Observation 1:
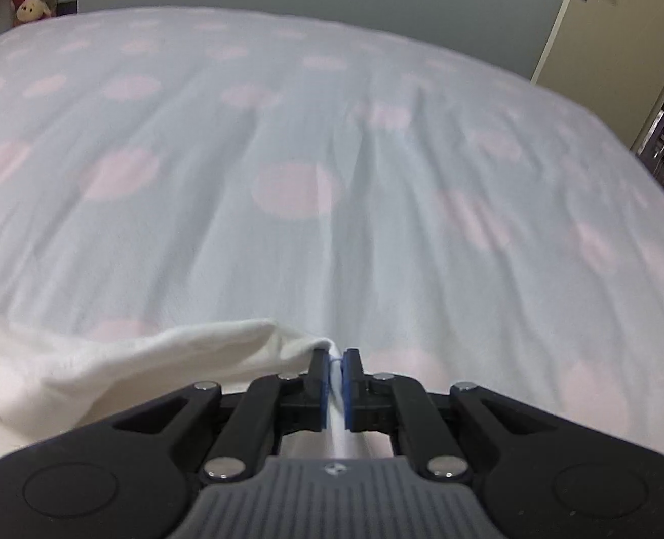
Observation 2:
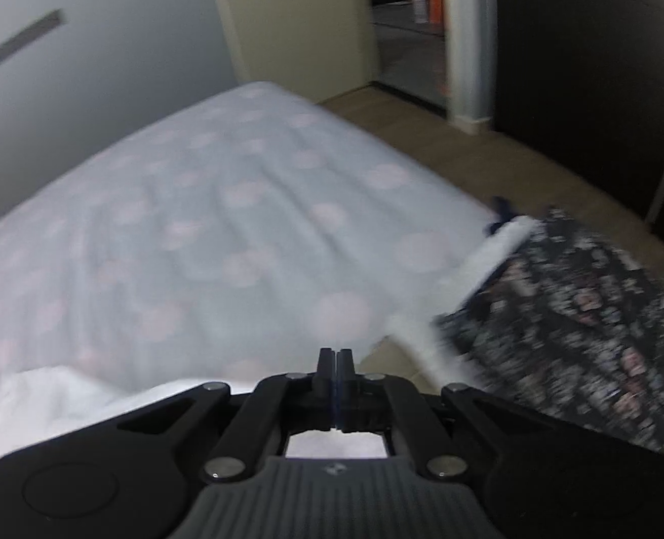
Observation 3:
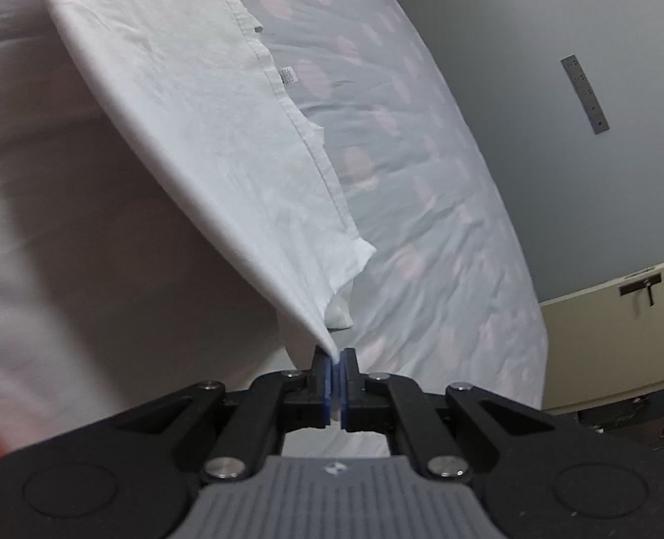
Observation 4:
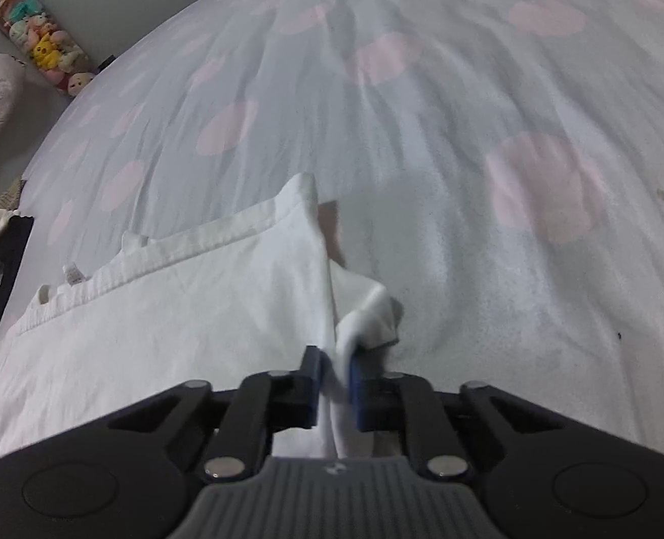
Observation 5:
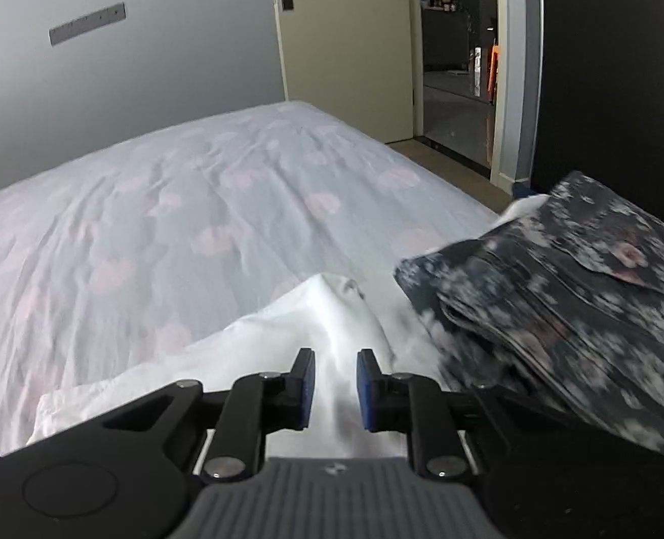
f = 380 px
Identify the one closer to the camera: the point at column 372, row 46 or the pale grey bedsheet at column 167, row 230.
The pale grey bedsheet at column 167, row 230
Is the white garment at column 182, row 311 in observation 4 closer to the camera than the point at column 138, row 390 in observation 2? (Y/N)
Y
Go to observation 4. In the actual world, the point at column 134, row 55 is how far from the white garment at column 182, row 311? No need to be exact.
Roughly 928 millimetres
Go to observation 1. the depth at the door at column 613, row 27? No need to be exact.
Roughly 989 millimetres
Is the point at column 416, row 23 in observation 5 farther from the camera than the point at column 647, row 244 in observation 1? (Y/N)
Y
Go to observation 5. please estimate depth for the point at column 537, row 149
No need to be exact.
Roughly 1304 millimetres
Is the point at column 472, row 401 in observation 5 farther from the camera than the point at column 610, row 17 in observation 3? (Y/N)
N
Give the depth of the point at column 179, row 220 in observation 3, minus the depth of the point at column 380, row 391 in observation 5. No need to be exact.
176 millimetres
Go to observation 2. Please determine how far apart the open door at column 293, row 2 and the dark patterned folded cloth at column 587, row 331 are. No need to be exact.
Roughly 1900 millimetres
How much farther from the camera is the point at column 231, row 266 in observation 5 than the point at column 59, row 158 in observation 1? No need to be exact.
150 millimetres
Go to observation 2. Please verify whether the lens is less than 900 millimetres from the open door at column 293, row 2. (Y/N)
N
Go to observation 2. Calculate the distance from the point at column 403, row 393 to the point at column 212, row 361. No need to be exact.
Roughly 403 millimetres
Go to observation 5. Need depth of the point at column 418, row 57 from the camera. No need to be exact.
Roughly 1815 millimetres
